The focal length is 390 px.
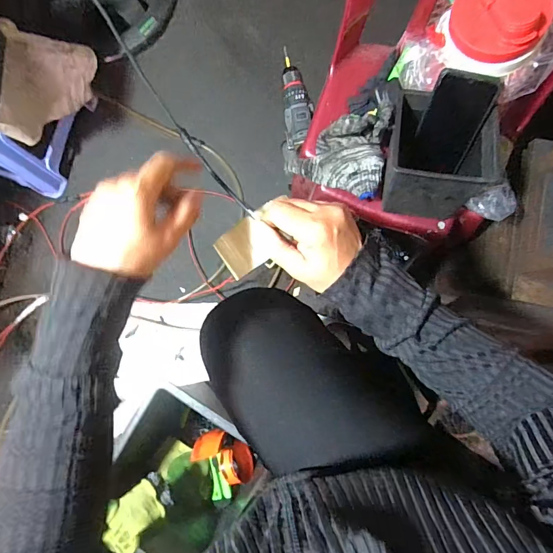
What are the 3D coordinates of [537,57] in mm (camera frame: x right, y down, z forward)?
(321, -269, 482)

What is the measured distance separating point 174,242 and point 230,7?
99.4 cm

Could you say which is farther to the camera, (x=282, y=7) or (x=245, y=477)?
(x=282, y=7)

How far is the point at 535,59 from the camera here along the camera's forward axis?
48.2 cm

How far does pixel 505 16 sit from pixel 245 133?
0.738 meters

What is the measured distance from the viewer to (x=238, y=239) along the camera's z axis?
0.404 meters

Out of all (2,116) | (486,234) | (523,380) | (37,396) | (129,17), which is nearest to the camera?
(37,396)

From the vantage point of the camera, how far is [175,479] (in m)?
0.807

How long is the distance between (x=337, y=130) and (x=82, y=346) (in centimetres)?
47.7

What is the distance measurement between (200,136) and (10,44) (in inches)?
18.04

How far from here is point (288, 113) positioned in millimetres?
711

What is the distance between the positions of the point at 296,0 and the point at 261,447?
3.603 feet

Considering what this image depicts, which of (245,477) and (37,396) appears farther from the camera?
(245,477)

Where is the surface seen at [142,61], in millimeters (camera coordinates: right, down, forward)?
(-344, -553, 1007)

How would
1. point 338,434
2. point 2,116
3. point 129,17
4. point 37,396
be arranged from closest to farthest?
point 37,396, point 338,434, point 2,116, point 129,17

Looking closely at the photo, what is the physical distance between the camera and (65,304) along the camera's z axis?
26.5 cm

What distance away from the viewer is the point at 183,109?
1.073m

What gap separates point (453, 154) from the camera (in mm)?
559

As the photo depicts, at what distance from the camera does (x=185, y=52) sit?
102.4 centimetres

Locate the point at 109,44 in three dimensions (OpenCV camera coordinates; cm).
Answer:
(-43.7, -60.5, 102.4)

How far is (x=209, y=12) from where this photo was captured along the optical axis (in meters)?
1.025

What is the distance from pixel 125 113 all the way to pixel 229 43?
1.081 feet

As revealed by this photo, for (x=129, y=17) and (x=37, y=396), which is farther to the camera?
(x=129, y=17)
